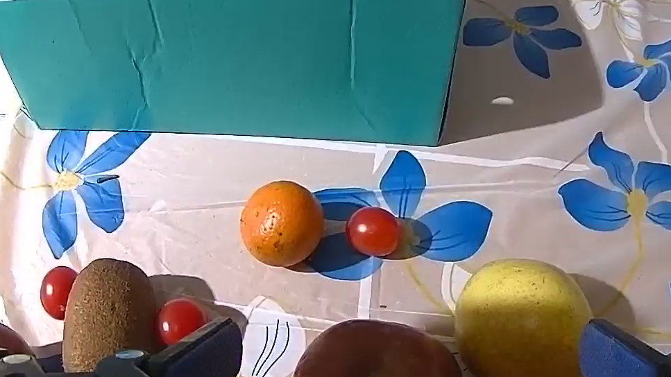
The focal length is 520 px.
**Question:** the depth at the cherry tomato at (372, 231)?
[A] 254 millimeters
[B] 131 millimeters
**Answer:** A

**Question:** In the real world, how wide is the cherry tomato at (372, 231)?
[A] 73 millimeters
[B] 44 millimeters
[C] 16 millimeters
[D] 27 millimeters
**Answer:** D

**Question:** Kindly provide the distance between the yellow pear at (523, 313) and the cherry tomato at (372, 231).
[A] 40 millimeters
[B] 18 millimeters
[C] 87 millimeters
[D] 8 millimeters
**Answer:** C

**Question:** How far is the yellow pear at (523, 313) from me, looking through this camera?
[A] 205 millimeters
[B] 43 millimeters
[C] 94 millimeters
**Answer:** A

